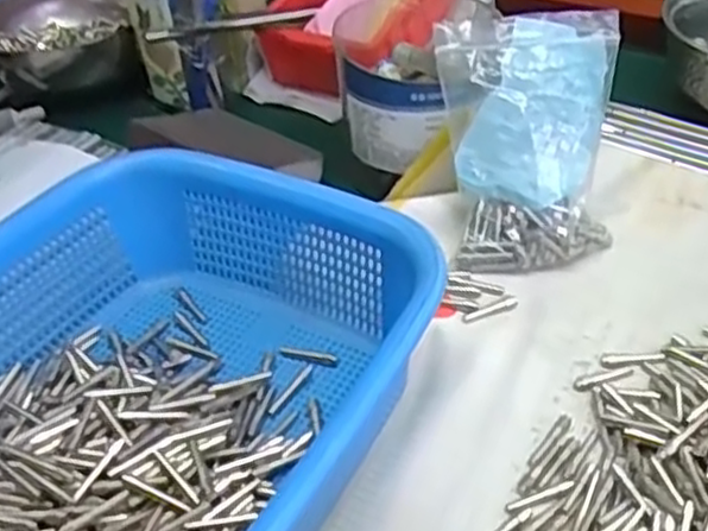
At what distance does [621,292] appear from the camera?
0.423 metres

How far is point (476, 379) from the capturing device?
1.287ft

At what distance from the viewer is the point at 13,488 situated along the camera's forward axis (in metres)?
0.346

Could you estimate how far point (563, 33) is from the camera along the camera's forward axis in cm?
42.3

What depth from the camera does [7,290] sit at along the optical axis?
40.3cm

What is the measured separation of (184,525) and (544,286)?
0.212m

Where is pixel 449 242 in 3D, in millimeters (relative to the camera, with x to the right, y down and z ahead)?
(52, -12, 458)

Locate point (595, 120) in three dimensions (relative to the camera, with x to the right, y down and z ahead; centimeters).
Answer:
(12.5, -7.5, 42.9)

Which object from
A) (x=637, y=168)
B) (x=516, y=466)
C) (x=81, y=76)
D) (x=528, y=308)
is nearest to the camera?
(x=516, y=466)

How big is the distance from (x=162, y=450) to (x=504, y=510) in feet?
0.465

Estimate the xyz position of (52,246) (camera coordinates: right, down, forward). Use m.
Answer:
(-0.144, -0.009, 0.416)

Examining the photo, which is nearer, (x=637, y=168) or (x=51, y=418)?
(x=51, y=418)

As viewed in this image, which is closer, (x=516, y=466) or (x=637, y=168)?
(x=516, y=466)

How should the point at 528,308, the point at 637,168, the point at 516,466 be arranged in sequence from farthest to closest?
the point at 637,168 → the point at 528,308 → the point at 516,466

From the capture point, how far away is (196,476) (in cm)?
34.7

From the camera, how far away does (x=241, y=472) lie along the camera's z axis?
354 millimetres

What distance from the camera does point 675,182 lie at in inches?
18.45

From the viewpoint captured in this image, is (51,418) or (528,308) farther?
(528,308)

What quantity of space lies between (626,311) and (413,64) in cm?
19.3

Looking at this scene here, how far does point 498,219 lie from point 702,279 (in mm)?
108

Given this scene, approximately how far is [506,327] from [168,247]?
18.1 centimetres

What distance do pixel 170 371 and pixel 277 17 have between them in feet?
0.925

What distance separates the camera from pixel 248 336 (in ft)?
1.393
